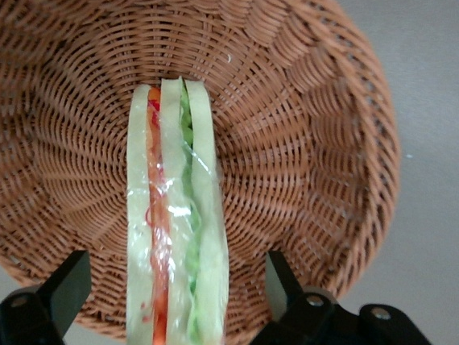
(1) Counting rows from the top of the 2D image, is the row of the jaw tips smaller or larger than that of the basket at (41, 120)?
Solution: larger
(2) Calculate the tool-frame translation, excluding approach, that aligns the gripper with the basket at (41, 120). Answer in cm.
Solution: left 11.0 centimetres / up 6.7 centimetres
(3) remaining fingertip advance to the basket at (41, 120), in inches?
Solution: 3.3 inches
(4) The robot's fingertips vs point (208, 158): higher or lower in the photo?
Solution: lower
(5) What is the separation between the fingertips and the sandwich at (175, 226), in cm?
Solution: 1.7 centimetres
